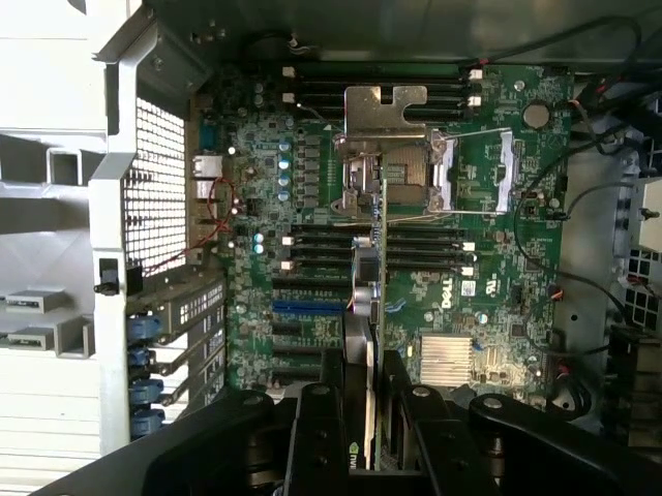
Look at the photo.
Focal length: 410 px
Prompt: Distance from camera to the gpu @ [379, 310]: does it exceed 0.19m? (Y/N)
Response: N.

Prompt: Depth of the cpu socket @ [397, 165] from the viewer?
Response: About 0.34m.

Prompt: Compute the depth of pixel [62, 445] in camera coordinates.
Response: About 0.40m.

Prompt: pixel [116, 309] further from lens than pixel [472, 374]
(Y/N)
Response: N.

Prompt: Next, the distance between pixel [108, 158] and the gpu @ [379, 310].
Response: About 0.16m.

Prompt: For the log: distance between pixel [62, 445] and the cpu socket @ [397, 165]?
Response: About 0.42m.

